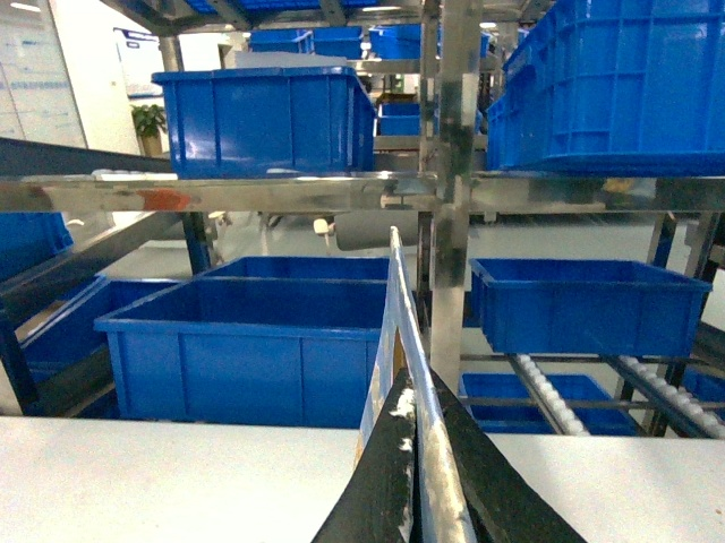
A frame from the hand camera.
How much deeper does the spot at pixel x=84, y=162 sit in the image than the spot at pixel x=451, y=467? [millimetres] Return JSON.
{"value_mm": 784}
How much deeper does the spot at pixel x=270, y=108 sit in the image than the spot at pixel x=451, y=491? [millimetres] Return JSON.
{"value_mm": 686}
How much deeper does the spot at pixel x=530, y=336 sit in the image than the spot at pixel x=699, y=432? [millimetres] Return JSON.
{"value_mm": 300}
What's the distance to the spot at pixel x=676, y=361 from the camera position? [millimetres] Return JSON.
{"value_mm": 1056}
